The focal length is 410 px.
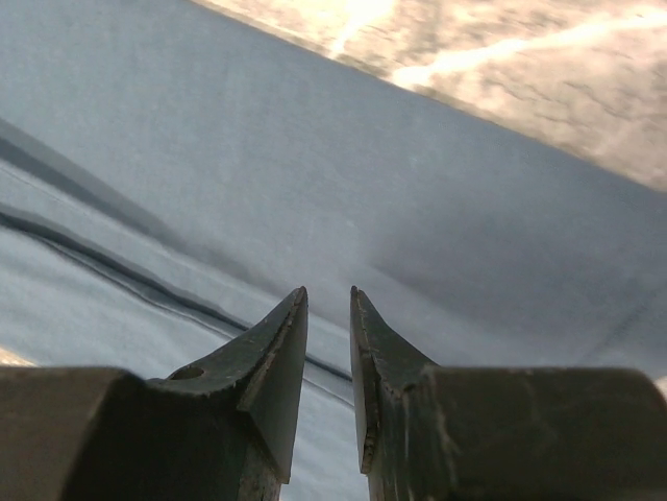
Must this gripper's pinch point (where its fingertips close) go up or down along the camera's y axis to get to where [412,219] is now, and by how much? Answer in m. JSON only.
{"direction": "up", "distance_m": 0.030}

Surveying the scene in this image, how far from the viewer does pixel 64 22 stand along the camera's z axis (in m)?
0.172

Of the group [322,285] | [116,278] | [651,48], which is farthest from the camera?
[116,278]

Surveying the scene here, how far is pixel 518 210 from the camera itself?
5.99 inches

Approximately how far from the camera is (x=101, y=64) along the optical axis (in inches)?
6.91

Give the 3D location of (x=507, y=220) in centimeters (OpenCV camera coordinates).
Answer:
(6.3, -1.1, 15.5)

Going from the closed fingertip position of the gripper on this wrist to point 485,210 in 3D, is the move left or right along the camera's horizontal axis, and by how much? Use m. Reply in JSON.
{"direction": "right", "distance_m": 0.060}

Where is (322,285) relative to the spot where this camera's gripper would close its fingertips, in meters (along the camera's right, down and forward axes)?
(-0.004, -0.001, 0.042)

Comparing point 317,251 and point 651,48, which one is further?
point 317,251

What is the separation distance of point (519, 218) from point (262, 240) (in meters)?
0.110

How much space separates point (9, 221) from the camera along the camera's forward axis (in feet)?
0.772

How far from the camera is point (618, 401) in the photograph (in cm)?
3.2

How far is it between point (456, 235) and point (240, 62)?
10.9cm

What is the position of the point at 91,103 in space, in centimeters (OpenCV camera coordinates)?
(-11.5, -6.6, 18.5)

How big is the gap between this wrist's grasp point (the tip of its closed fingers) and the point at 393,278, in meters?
0.041

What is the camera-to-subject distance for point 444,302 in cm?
17.7

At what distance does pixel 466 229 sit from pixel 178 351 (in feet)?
0.584

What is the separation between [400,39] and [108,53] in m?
0.125

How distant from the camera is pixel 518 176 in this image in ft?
0.484

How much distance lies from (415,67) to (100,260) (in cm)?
19.4

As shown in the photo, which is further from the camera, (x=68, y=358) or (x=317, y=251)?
(x=68, y=358)

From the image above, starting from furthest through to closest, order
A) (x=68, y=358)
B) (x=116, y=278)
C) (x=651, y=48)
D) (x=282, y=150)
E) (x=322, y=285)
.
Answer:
(x=68, y=358)
(x=116, y=278)
(x=322, y=285)
(x=282, y=150)
(x=651, y=48)

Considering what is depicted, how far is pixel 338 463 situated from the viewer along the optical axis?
9.49 inches

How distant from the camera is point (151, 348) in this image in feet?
0.804

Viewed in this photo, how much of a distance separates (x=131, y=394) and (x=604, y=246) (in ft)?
0.528

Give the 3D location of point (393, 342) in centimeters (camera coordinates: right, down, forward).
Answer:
(1.2, 2.2, 9.5)
